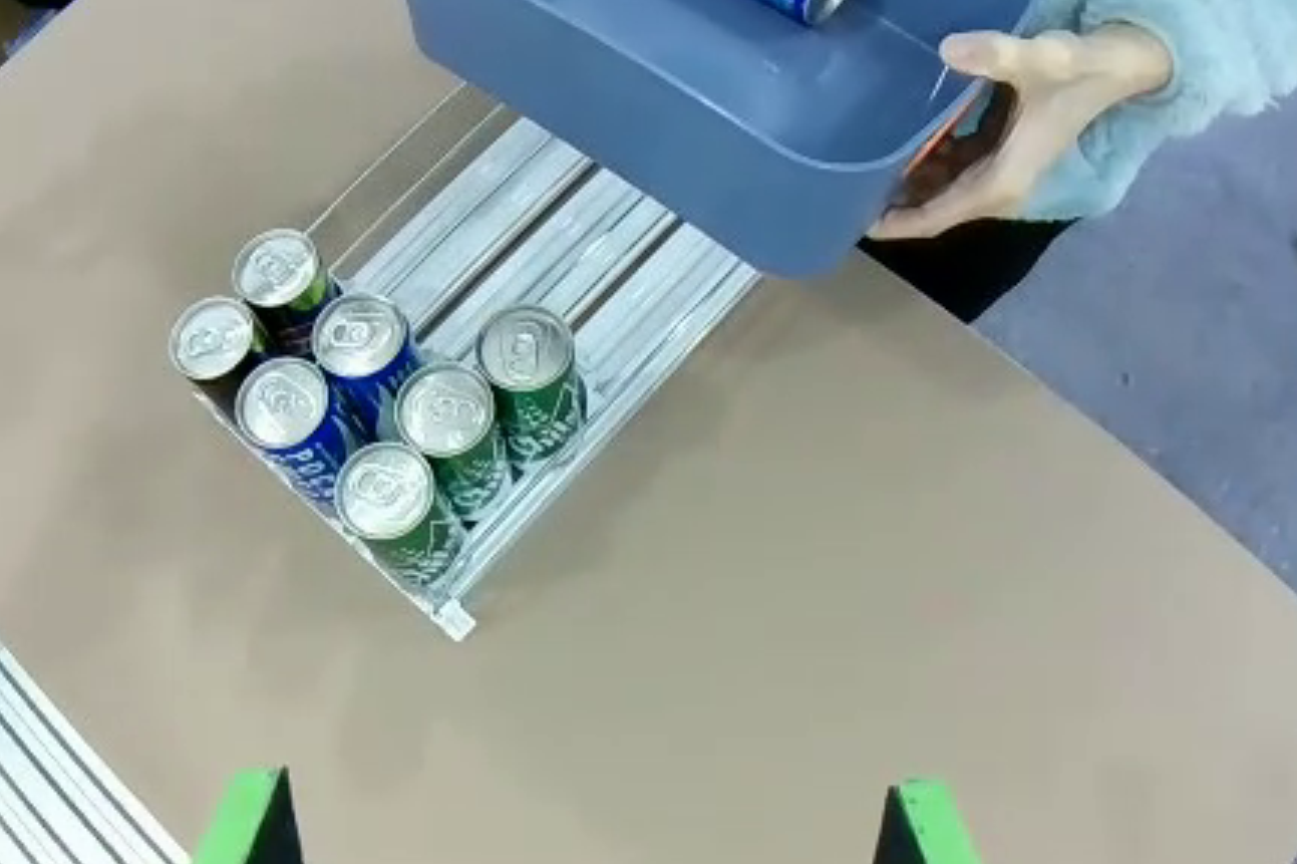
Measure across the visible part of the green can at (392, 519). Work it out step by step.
Physical size: about 4.5 cm
Opposite edges: (366, 543), (434, 484)
Size in pixels = sqrt((434 - 366)^2 + (543 - 484)^2) = 90 px
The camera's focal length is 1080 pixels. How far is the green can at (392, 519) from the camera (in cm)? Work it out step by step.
Depth = focal length * physical size / size in pixels = 1080 * 4.5 / 90 = 54.0 cm
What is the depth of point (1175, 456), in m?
1.575
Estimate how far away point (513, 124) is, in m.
0.766
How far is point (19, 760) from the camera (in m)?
0.786
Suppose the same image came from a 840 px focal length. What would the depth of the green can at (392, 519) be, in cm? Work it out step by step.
Depth = focal length * physical size / size in pixels = 840 * 4.5 / 90 = 42.0 cm
